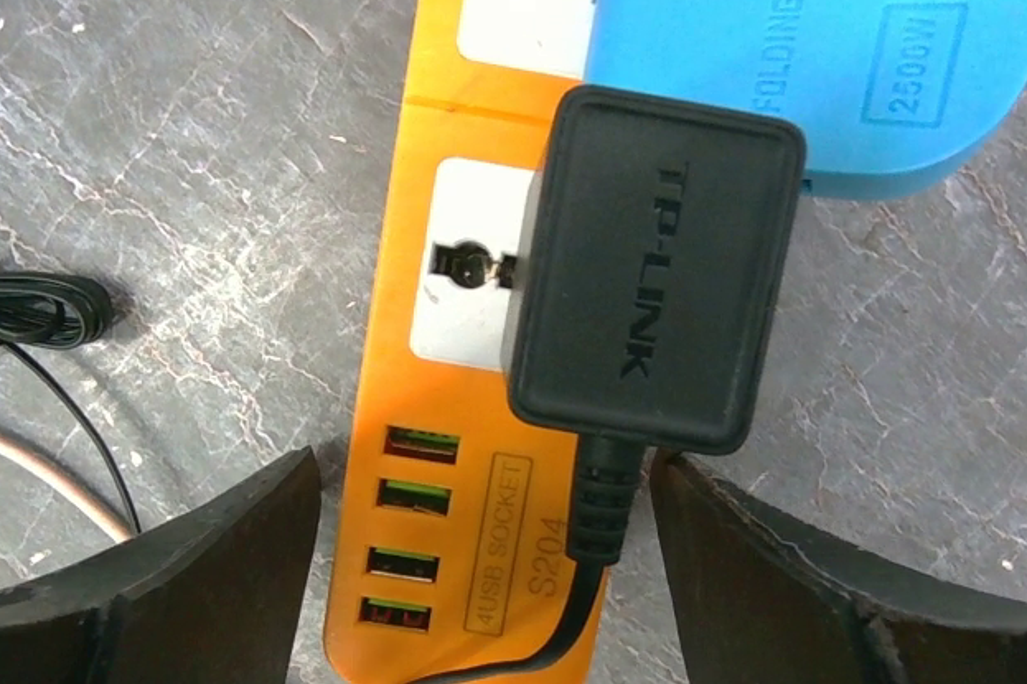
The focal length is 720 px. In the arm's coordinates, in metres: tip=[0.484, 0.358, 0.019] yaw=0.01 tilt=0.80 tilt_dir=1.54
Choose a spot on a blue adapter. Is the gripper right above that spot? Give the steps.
Blue adapter: pixel (820, 70)
Going straight down, the gripper lands at: (485, 463)
Gap right in the picture ≈ 0.041 m
Gap up in the picture ≈ 0.061 m
Picture right, in the arm's axes = (cos(yaw), sin(yaw)) = (cos(0.01), sin(0.01)) = (1.000, 0.010)
Picture up, in the arm's axes = (-sin(yaw), cos(yaw)) = (-0.010, 1.000)
Move = gap right × picture right + gap up × picture up = 0.041 × (1.000, 0.010) + 0.061 × (-0.010, 1.000) = (0.040, 0.061) m
Target = tip + move = (0.484, 0.358) + (0.040, 0.061) = (0.524, 0.419) m
Distance to move = √(0.040² + 0.061²) = 0.073 m
Lined up (within 0.02 m)? 0.073 ≥ 0.02, so no
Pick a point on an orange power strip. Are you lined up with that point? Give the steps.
Orange power strip: pixel (454, 658)
Going straight down, the gripper lands at: (485, 463)
Gap right in the picture ≈ -0.006 m
Gap up in the picture ≈ -0.030 m
Picture right, in the arm's axes = (cos(yaw), sin(yaw)) = (cos(0.01), sin(0.01)) = (1.000, 0.010)
Picture up, in the arm's axes = (-sin(yaw), cos(yaw)) = (-0.010, 1.000)
Move = gap right × picture right + gap up × picture up = -0.006 × (1.000, 0.010) + (-0.030) × (-0.010, 1.000) = (-0.006, -0.030) m
Target = tip + move = (0.484, 0.358) + (-0.006, -0.030) = (0.478, 0.328) m
Distance to move = √((-0.006)² + (-0.030)²) = 0.031 m
Lined up (within 0.02 m)? 0.031 ≥ 0.02, so no
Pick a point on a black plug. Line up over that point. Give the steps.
Black plug: pixel (656, 274)
Going straight down, the gripper lands at: (485, 463)
Gap right in the picture ≈ 0.015 m
Gap up in the picture ≈ 0.034 m
Picture right, in the arm's axes = (cos(yaw), sin(yaw)) = (cos(0.01), sin(0.01)) = (1.000, 0.010)
Picture up, in the arm's axes = (-sin(yaw), cos(yaw)) = (-0.010, 1.000)
Move = gap right × picture right + gap up × picture up = 0.015 × (1.000, 0.010) + 0.034 × (-0.010, 1.000) = (0.015, 0.034) m
Target = tip + move = (0.484, 0.358) + (0.015, 0.034) = (0.499, 0.392) m
Distance to move = √(0.015² + 0.034²) = 0.037 m
Already lined up (within 0.02 m)? 0.037 ≥ 0.02, so no
